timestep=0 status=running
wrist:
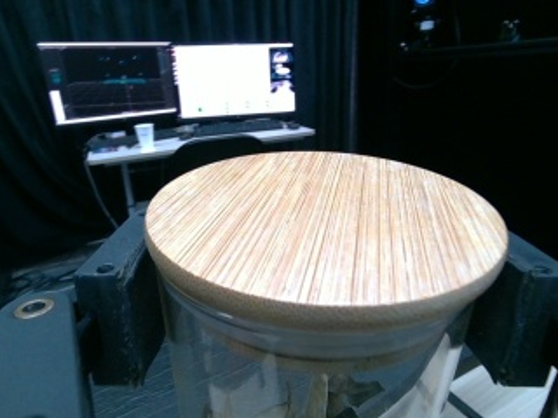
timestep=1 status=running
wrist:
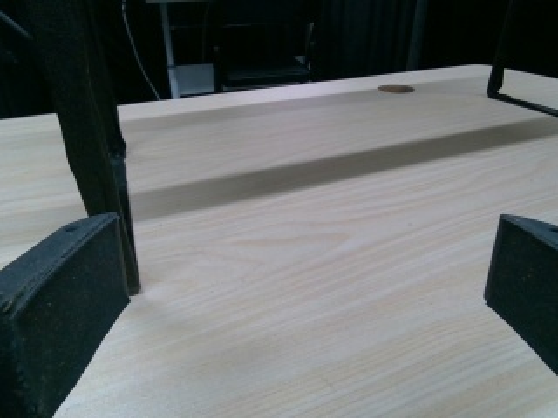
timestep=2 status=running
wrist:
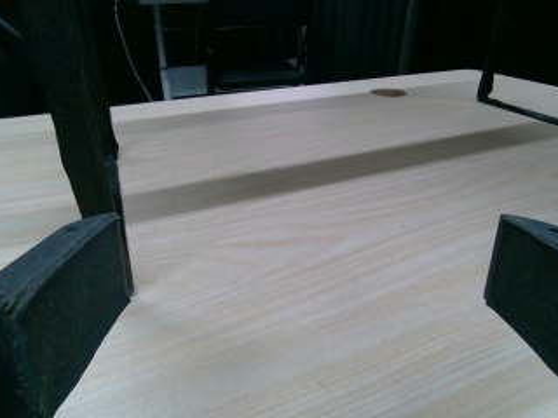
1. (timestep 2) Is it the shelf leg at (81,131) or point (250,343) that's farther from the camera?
Point (250,343).
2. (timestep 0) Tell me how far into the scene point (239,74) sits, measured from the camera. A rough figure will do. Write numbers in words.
Six feet.
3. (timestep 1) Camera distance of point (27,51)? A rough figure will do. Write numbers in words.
Four feet.
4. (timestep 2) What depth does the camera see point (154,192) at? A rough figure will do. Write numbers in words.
One foot.
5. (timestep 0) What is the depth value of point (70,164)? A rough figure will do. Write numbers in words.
Seven feet.
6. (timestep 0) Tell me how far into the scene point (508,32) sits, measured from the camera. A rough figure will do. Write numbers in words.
Four feet.
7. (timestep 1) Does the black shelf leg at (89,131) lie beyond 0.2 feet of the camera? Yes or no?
Yes.
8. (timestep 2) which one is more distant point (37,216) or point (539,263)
Point (37,216).
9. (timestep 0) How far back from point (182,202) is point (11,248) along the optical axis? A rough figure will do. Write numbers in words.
Six feet.
